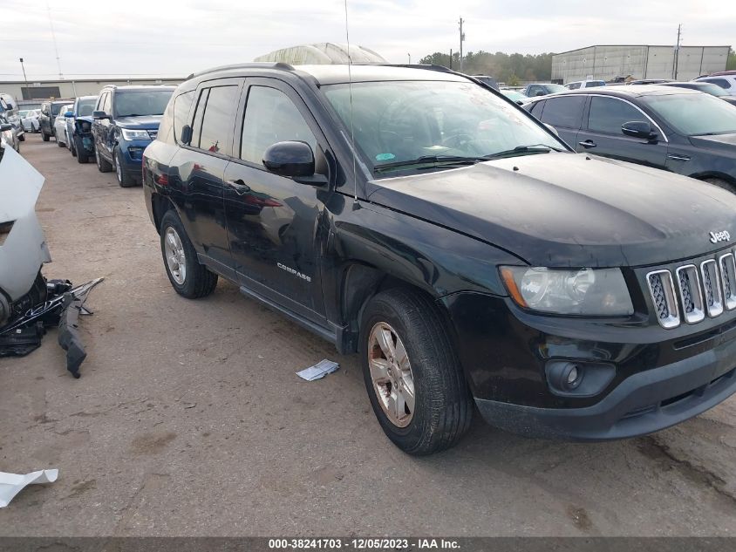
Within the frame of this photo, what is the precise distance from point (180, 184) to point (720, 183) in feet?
18.4

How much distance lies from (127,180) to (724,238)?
37.3ft

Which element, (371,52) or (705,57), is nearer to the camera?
(371,52)

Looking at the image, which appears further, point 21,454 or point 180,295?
point 180,295

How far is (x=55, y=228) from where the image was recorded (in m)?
8.64

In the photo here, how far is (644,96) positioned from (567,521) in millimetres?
6438

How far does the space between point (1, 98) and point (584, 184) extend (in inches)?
1025

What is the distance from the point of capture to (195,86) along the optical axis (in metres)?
4.80

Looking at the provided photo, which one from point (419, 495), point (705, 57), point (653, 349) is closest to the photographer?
point (653, 349)

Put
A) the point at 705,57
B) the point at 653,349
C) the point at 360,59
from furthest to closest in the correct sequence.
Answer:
1. the point at 705,57
2. the point at 360,59
3. the point at 653,349

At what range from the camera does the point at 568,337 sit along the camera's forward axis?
7.50ft

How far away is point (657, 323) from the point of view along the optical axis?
7.65 feet

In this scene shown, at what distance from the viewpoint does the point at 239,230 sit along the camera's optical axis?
4016 millimetres

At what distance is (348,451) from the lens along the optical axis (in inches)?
122

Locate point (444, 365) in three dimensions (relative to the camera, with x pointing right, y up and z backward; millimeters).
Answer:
(332, -391, -2652)

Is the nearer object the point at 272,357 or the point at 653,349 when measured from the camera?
the point at 653,349

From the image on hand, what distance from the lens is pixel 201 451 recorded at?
314 centimetres

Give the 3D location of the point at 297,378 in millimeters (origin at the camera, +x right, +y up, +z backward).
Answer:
(-450, -659, -3899)

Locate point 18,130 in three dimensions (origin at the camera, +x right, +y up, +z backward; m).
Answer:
(-12.68, 5.29, -22.12)

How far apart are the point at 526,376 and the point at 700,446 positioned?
1300 millimetres

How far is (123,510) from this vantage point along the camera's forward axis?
270 cm

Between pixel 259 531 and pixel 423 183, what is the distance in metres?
1.73

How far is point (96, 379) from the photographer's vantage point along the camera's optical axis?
399 cm
